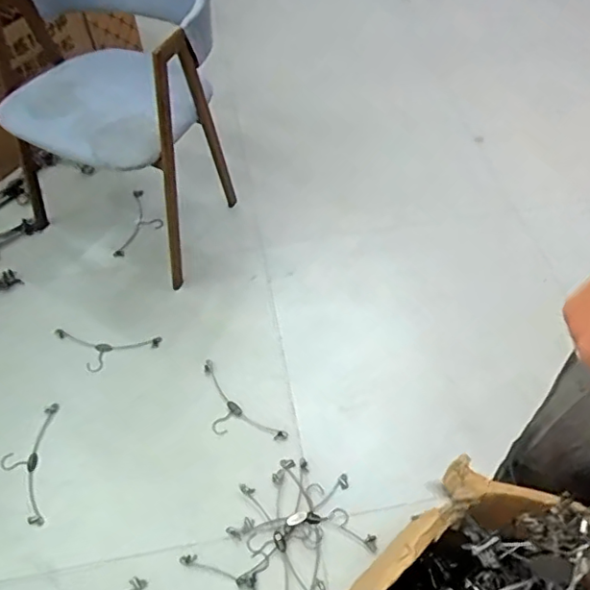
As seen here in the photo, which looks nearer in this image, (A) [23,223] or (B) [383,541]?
(B) [383,541]

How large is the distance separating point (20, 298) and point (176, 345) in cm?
44.8

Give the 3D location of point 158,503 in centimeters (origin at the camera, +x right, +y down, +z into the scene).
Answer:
(-28.7, 43.5, 119.1)

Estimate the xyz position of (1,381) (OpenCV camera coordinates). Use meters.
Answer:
(-0.699, 0.207, 1.356)

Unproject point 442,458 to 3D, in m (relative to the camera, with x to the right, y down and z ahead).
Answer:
(0.322, 0.358, 1.244)

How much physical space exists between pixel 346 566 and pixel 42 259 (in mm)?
1093

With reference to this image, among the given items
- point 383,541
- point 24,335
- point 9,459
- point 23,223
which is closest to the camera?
point 383,541

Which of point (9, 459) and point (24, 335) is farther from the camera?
point (24, 335)

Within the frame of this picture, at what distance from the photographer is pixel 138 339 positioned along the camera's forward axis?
4.631 feet

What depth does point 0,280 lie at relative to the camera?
1524 millimetres

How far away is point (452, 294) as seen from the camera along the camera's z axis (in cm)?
156.4

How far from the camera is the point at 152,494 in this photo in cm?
120.3

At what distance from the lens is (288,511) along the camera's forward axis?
115.7cm

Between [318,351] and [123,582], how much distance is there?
652 mm

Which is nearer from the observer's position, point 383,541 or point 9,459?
point 383,541

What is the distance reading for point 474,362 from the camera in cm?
141.1

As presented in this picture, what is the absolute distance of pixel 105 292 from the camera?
149.3 cm

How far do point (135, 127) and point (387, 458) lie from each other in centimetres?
91.2

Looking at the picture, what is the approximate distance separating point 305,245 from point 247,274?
18.7cm

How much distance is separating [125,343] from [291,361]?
0.414m

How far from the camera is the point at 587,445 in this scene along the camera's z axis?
2.259ft

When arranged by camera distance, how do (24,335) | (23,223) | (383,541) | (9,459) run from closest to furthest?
(383,541)
(9,459)
(24,335)
(23,223)

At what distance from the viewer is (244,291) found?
1.489 m
